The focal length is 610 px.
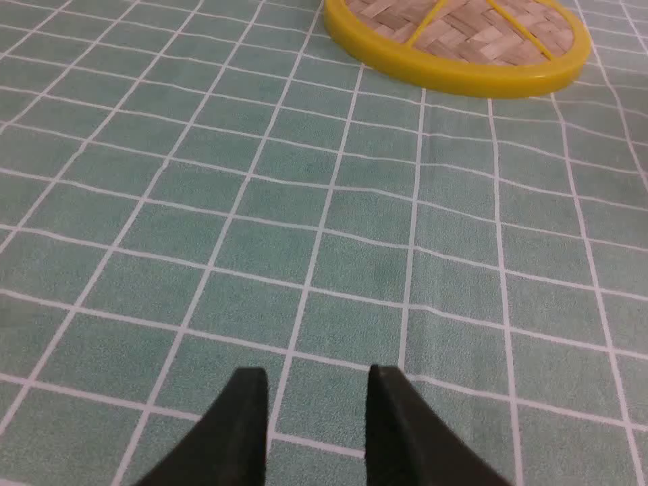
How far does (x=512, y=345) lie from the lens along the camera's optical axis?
29.2cm

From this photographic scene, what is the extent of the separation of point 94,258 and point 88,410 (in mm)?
86

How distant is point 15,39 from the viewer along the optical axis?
0.45 m

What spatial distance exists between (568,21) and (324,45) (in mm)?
216

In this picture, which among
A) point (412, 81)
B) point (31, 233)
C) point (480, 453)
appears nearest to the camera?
point (480, 453)

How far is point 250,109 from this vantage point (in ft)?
1.37

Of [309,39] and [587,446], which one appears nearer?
[587,446]

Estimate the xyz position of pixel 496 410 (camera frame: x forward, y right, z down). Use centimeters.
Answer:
(26.4, 7.3, 7.2)

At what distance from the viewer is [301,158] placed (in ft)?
1.25

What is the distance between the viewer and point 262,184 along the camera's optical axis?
0.36m

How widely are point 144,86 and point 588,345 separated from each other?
0.32m

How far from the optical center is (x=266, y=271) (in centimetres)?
30.7

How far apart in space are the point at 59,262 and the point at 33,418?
86mm

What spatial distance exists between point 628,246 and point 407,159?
137 millimetres

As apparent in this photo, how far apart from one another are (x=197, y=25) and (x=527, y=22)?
269 millimetres

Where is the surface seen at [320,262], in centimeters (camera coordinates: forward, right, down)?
(31.6, -0.2, 1.0)

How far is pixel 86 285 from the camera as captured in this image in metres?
0.28

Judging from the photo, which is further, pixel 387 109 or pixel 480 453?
pixel 387 109

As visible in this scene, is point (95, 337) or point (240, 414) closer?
point (240, 414)

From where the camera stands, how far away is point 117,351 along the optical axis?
26.0 cm

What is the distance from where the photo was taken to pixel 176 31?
1.600ft

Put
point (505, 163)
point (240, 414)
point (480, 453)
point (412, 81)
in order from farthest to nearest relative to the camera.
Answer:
1. point (412, 81)
2. point (505, 163)
3. point (480, 453)
4. point (240, 414)

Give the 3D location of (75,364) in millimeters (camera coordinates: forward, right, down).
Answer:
(253, -105, 51)
